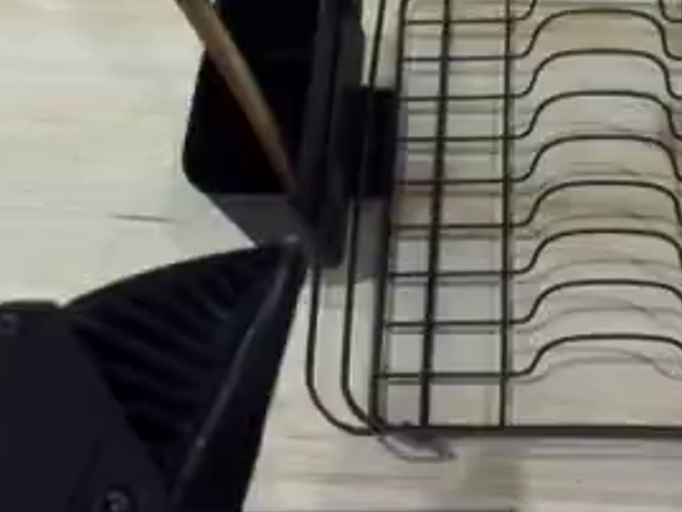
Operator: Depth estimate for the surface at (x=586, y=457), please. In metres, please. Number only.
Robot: 0.464
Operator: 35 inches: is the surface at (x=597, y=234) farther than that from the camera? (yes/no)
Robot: No.
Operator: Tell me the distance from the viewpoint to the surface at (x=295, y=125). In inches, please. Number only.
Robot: 19.0
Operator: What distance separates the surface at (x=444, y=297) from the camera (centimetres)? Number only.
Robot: 50.3
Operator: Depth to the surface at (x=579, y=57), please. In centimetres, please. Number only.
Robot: 54.6
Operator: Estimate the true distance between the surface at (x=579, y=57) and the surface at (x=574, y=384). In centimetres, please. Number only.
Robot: 20.2
